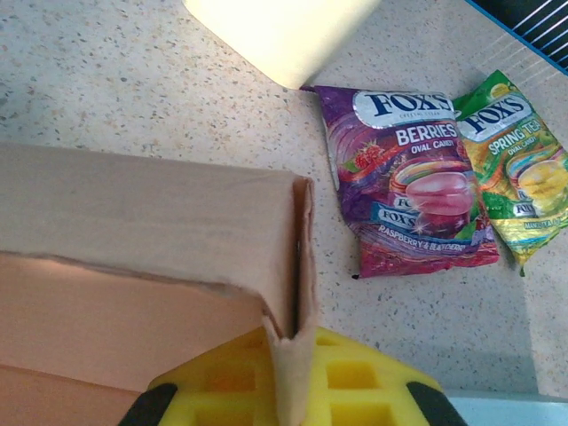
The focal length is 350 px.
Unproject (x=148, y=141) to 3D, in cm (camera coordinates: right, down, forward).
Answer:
(-8.1, -4.5, 20.6)

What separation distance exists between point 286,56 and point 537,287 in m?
0.301

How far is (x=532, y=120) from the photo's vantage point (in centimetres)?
32.8

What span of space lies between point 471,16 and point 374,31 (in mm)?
175

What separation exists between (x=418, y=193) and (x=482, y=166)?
10.3cm

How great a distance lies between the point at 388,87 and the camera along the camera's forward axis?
310mm

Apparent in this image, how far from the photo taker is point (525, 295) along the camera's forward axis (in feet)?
1.006

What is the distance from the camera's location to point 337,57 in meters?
0.294

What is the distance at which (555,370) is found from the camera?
29.5 cm

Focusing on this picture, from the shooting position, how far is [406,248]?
226mm

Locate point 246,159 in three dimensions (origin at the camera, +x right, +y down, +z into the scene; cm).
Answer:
(-2.6, -3.8, 23.0)

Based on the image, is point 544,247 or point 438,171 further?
point 544,247

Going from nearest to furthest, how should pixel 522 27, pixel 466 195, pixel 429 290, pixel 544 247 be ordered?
1. pixel 466 195
2. pixel 429 290
3. pixel 544 247
4. pixel 522 27

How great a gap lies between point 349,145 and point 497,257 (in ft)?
0.486

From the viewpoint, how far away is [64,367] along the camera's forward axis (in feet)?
0.478

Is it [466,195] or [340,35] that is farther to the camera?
[466,195]

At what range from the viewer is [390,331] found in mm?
238
